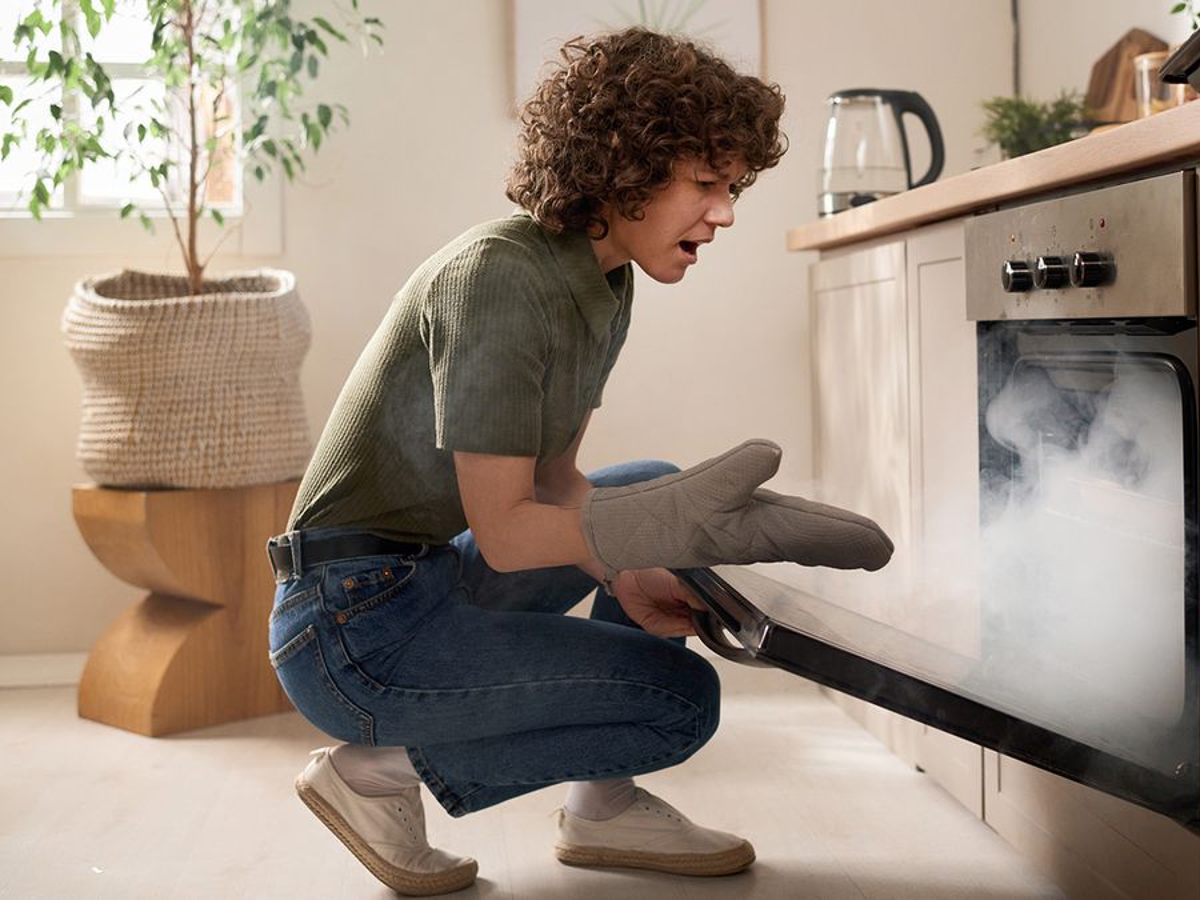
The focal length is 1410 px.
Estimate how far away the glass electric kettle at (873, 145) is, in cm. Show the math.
Endpoints: (846, 89), (846, 211)
Physical size ≈ 23.7 cm
Size in the image = 211 − 89 = 122 px
Distance from the camera = focal length × physical size ÷ size in the image = 1410 × 23.7 ÷ 122 = 273.9 cm
